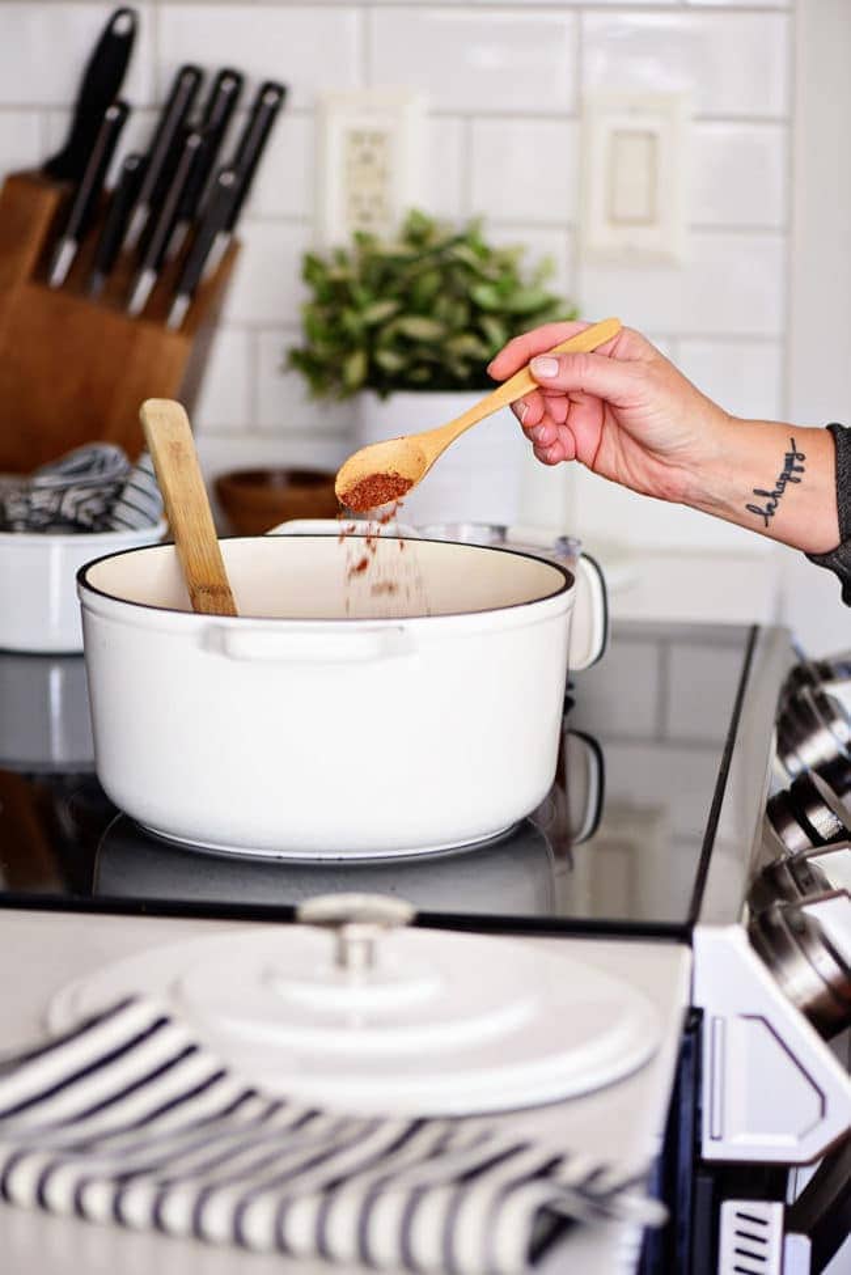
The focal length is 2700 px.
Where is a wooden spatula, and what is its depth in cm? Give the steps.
Position in the image: (186, 505)
Edge pixels: (157, 398), (217, 613)
Apparent span = sqrt((217 - 157)^2 + (613 - 398)^2) = 223 px
Physical span: about 10.8 cm
Distance from the camera = focal length * physical span / apparent span = 2700 * 10.8 / 223 = 130.8 cm
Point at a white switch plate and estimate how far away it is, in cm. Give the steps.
Position in the image: (635, 177)
Edge pixels: (633, 261), (636, 93)
Apparent span = sqrt((636 - 633)^2 + (261 - 93)^2) = 168 px
Physical span: about 13.2 cm
Distance from the camera = focal length * physical span / apparent span = 2700 * 13.2 / 168 = 212.1 cm
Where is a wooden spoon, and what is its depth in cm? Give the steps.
Position in the image: (426, 447)
Edge pixels: (339, 499), (619, 321)
Apparent span = sqrt((619 - 339)^2 + (499 - 321)^2) = 332 px
Physical span: about 17.5 cm
Distance from the camera = focal length * physical span / apparent span = 2700 * 17.5 / 332 = 142.3 cm
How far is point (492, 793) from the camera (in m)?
1.195
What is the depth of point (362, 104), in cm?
215.4
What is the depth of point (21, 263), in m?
2.118
